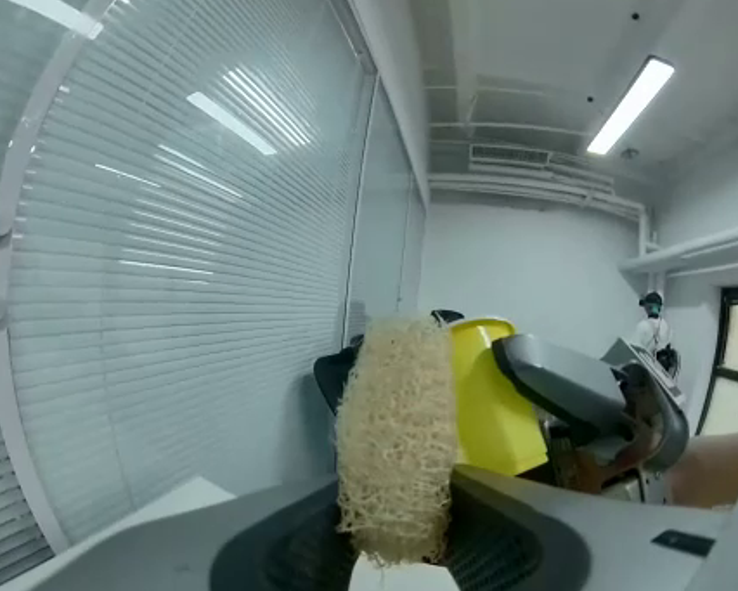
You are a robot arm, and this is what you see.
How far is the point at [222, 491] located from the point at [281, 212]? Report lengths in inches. 26.6
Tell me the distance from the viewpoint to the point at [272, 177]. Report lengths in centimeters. 65.8
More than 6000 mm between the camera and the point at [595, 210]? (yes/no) no
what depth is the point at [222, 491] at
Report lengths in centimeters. 36.0
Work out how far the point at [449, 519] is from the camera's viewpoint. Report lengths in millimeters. 77
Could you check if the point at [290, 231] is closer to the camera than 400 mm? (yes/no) no
